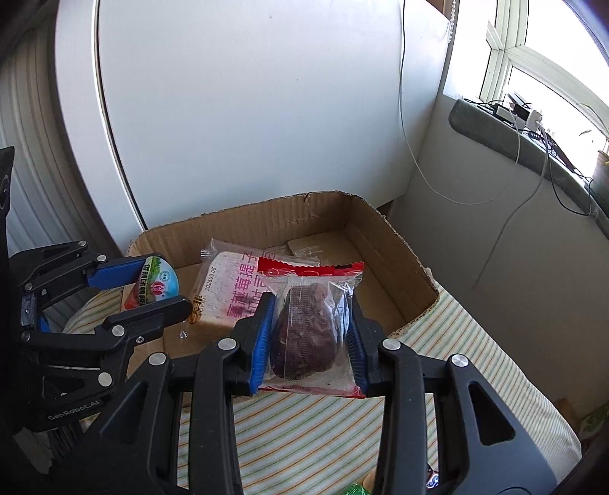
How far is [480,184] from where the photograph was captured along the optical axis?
42.2 centimetres

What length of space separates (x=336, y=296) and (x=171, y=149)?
21.0cm

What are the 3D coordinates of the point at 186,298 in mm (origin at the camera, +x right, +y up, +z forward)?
(-67, -33, 117)

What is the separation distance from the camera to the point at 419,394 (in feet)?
0.17

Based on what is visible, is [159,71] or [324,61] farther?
[324,61]

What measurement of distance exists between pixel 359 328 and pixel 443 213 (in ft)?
1.88

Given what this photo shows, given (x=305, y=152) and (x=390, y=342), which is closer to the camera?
(x=390, y=342)

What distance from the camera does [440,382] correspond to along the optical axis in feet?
0.20

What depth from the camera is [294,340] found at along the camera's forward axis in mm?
89

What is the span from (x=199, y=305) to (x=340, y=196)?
0.629ft

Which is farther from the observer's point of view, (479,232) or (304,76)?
(479,232)

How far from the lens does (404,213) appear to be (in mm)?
652

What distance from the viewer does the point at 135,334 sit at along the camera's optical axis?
0.09 m

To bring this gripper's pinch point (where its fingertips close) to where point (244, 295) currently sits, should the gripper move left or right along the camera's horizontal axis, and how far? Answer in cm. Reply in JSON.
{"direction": "left", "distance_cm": 5.2}

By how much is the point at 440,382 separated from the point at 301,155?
0.31m

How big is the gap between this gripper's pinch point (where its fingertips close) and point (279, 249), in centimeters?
15.2

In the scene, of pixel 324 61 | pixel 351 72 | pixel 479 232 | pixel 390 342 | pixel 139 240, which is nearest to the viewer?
pixel 390 342

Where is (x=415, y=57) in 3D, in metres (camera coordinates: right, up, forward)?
(0.204, 0.340, 0.302)

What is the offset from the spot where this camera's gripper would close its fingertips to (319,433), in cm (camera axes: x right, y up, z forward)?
(1.0, -12.2, 1.4)

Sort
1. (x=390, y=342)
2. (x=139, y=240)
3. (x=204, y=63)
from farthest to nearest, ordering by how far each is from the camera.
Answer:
(x=139, y=240) → (x=204, y=63) → (x=390, y=342)

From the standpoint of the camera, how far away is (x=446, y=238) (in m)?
0.55

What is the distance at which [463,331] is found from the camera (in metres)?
0.21

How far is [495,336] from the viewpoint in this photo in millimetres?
469

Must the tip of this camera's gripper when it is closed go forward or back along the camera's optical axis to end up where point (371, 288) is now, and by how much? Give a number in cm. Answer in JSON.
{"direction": "forward", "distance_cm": 12.0}

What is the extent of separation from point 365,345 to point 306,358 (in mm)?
24

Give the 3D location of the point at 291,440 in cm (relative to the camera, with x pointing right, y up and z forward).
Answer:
(-1.2, -16.2, 13.7)

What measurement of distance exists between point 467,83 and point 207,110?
708 mm
